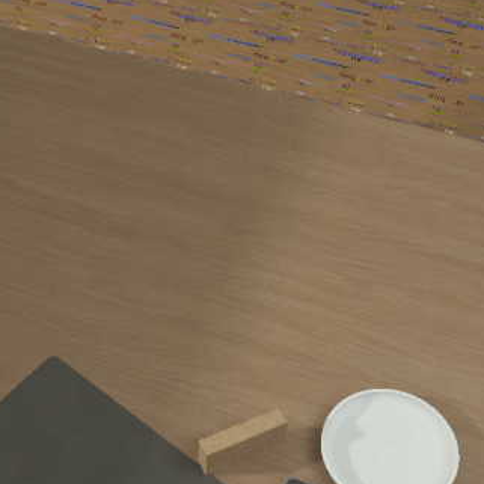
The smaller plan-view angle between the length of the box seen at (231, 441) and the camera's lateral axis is 27 degrees.
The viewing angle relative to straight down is 40 degrees.
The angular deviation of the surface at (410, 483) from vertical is 90 degrees.
